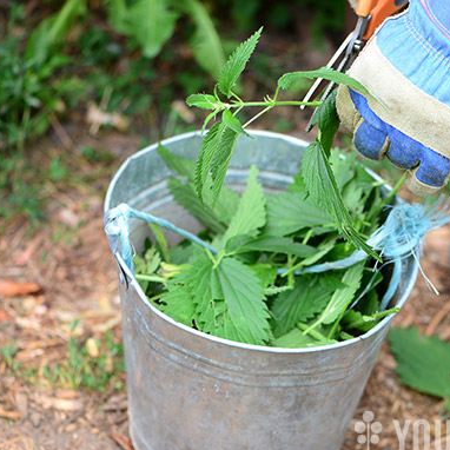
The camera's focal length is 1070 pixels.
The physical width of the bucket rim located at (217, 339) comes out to 25.0 centimetres.
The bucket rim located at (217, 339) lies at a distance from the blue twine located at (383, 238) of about 17.4 centimetres.
